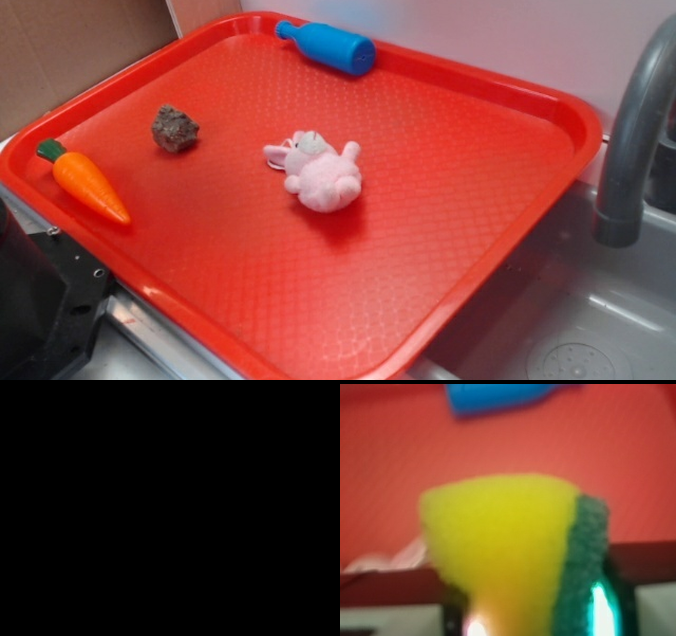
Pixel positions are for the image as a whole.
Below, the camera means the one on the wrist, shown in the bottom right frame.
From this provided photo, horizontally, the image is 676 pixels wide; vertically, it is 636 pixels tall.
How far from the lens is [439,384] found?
0.775 ft

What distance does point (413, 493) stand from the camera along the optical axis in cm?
22.4

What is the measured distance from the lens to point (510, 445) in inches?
9.05

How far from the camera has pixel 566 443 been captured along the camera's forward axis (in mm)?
230

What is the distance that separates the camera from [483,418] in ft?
0.77

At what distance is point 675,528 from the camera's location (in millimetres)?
217

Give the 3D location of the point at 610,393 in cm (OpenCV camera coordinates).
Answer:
(8.3, -9.5, 23.8)

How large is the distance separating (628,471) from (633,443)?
0.02 metres

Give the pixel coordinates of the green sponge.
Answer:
(512, 558)

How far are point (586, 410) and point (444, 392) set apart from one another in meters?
0.11

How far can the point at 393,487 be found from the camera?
0.738 feet

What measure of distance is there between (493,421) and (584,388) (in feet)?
0.26

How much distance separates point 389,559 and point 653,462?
7.96 inches

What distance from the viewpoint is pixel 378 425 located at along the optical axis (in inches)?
9.19

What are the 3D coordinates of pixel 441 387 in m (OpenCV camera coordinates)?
(-0.053, -0.096, 0.238)
